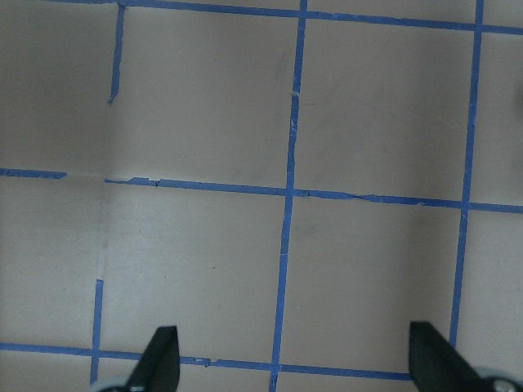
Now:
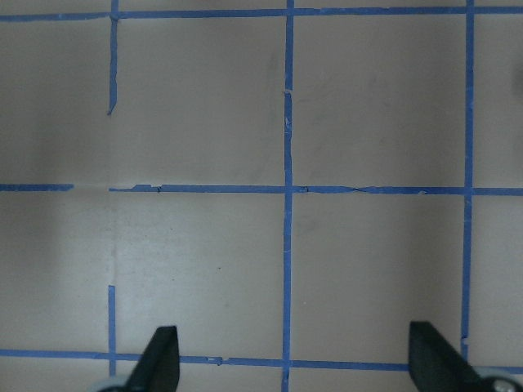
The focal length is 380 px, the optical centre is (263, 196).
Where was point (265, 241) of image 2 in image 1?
[263, 243]
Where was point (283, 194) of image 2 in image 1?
[283, 197]
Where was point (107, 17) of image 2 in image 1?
[114, 3]
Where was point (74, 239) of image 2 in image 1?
[64, 230]
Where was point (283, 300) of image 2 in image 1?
[277, 304]
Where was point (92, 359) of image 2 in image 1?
[74, 355]
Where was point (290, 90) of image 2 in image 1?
[298, 92]
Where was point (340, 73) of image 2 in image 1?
[348, 80]
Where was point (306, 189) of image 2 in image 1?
[307, 193]
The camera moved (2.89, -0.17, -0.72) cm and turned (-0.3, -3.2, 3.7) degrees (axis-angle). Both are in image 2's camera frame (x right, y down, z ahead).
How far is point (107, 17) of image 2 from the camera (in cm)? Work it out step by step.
In image 1: (114, 3)
Lens distortion: small
Without the rotation = (114, 3) rotated by (0.3, 3.2, -3.7) degrees = (126, 14)
Shift in x = 126 − 107 = 19 px
Pixels from centre = 126 − 263 = -137 px
Depth = (focal length × move right − pixels from centre × move ahead) ÷ shift = (380 × 2.89 − (-137) × (-0.72)) ÷ 19 = (1098.2 − 98.64) ÷ 19 = 999.56 ÷ 19 = 52.6 cm
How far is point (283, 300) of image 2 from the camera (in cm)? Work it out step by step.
In image 1: (277, 304)
Lens distortion: small
Without the rotation = (277, 304) rotated by (0.3, 3.2, -3.7) degrees = (305, 300)
Shift in x = 305 − 283 = 22 px
Pixels from centre = 305 − 263 = 42 px
Depth = (focal length × move right − pixels from centre × move ahead) ÷ shift = (380 × 2.89 − 42 × (-0.72)) ÷ 22 = (1098.2 − (-30.24)) ÷ 22 = 1128.44 ÷ 22 = 51.3 cm
